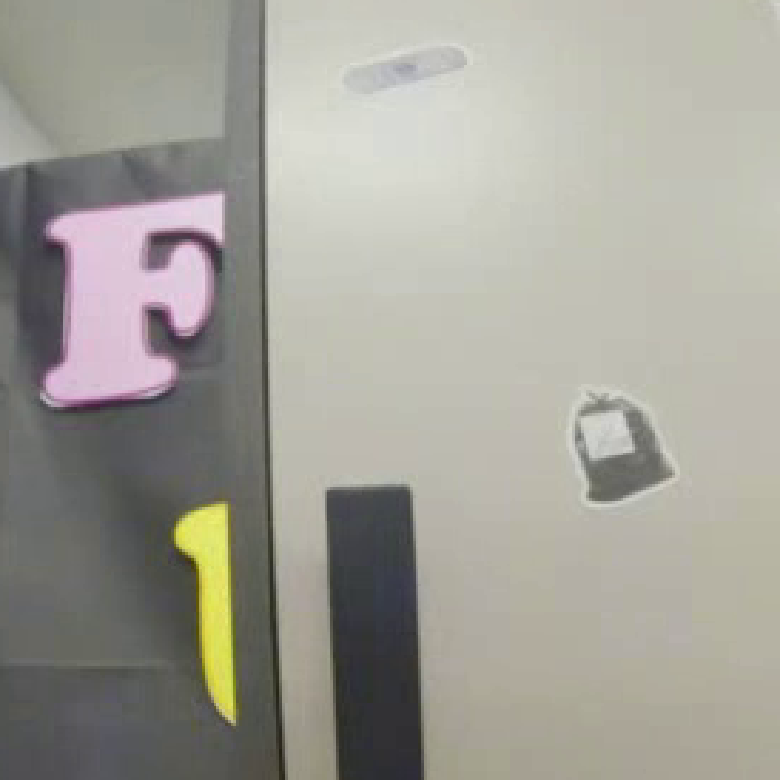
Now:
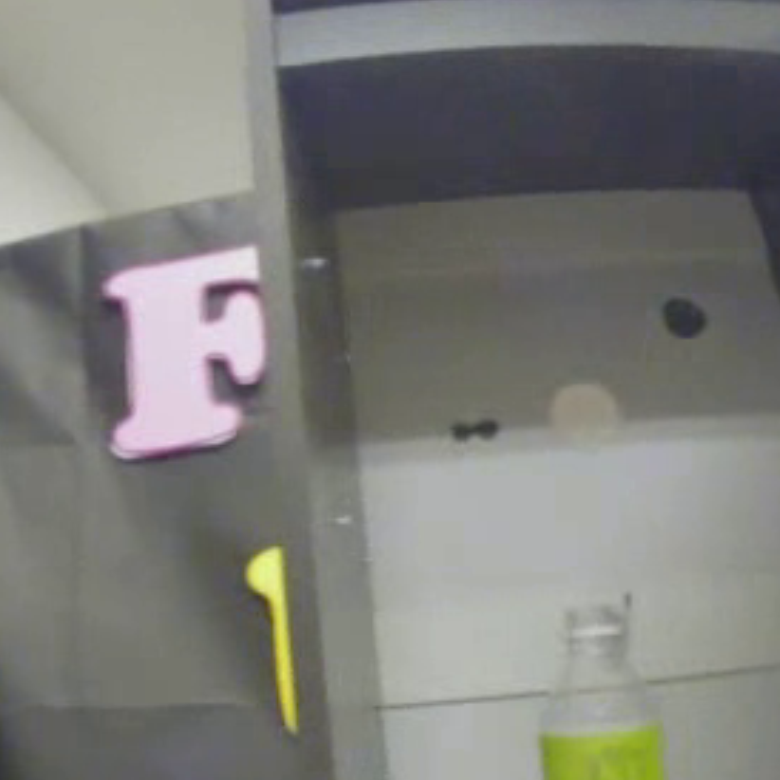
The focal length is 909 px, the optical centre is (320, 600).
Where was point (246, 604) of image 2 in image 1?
[172, 564]
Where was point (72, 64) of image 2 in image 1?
[32, 1]
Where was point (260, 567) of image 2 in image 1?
[192, 527]
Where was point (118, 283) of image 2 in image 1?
[60, 225]
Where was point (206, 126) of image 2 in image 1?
[171, 69]
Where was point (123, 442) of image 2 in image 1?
[53, 390]
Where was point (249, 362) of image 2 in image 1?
[190, 314]
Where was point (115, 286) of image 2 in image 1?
[57, 228]
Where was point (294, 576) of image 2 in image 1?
[239, 542]
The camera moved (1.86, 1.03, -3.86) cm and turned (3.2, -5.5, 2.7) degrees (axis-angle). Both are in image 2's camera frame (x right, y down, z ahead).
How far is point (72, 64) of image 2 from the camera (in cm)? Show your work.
In image 1: (32, 1)
Lens distortion: too large to triangulate
Estimated depth: about 223.5 cm
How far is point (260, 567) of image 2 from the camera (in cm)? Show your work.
In image 1: (192, 527)
Lens distortion: too large to triangulate
Estimated depth: about 106.8 cm
